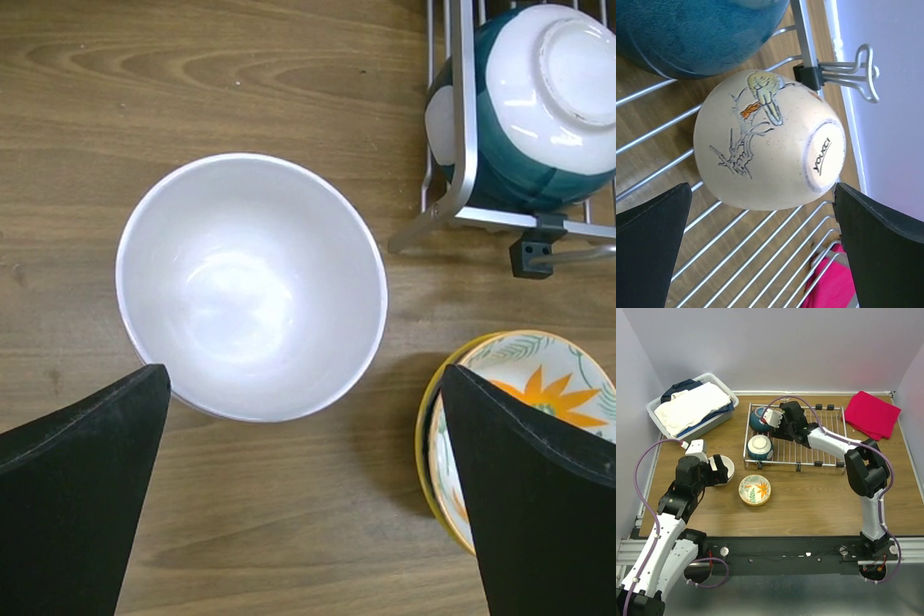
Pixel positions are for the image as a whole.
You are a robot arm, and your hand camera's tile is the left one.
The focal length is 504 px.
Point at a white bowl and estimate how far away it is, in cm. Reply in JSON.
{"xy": [248, 285], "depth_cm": 26.4}
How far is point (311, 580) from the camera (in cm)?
28.0
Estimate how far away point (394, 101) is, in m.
0.338
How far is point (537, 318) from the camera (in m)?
0.339
